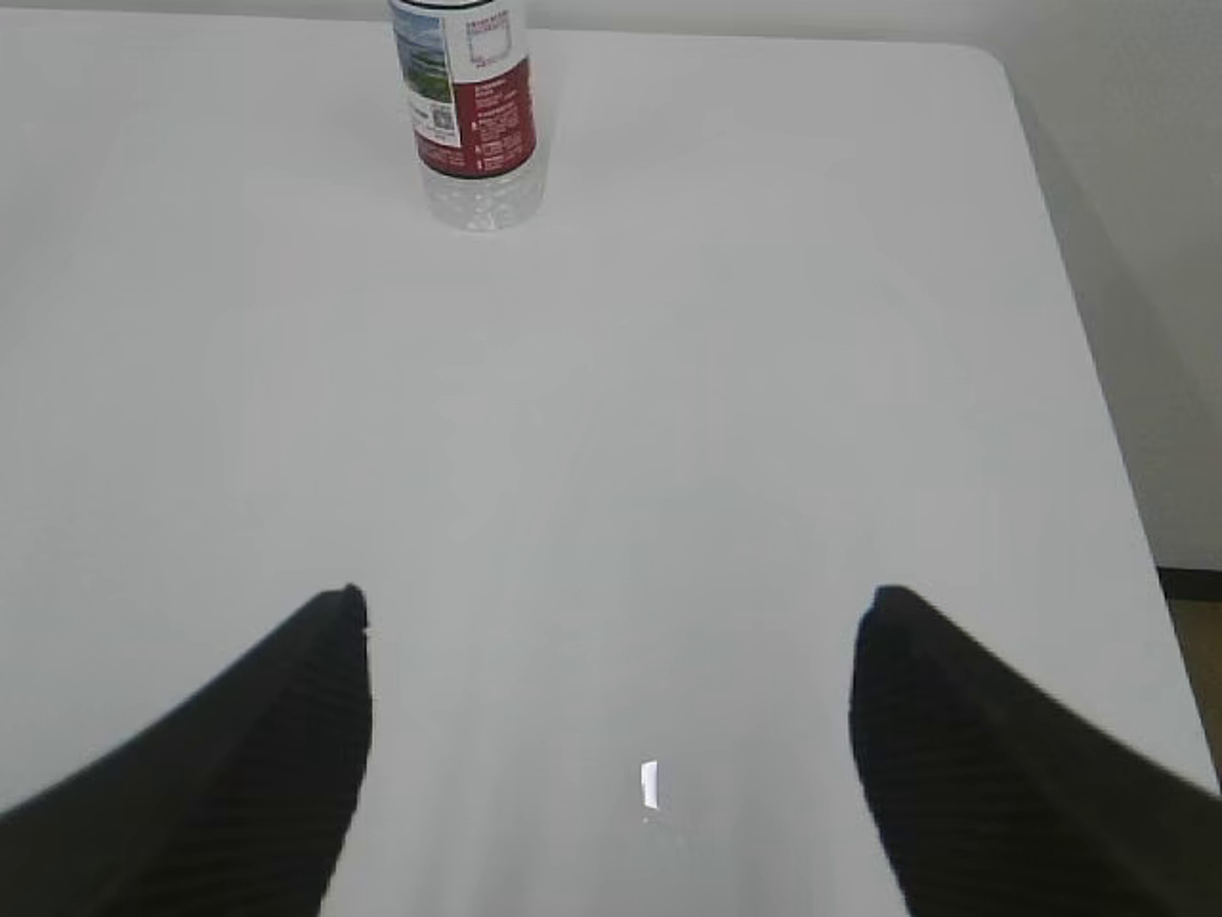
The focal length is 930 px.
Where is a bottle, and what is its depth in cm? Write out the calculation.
Pixel: (464, 58)
Endpoints: (413, 118), (531, 104)
Span in the image = √((531 − 413)² + (118 − 104)²) = 119 px
Physical span ≈ 5.6 cm
Depth = focal length × physical span ÷ span in the image = 930 × 5.6 ÷ 119 = 43.8 cm
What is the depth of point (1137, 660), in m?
0.353
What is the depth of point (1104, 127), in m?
0.651
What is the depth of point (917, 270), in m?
0.478
